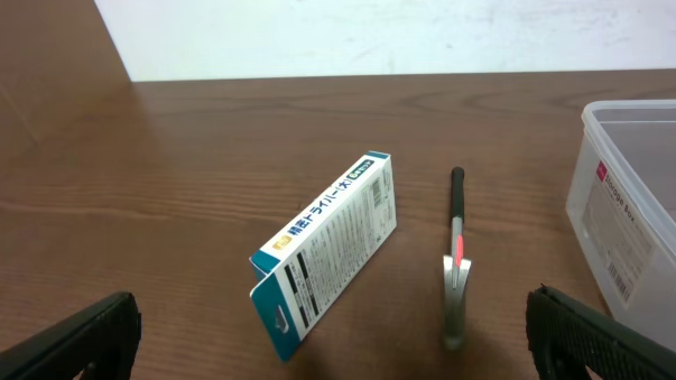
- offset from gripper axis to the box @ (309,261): left by 2.2cm; down by 7.8cm
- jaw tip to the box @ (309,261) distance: 14.0cm
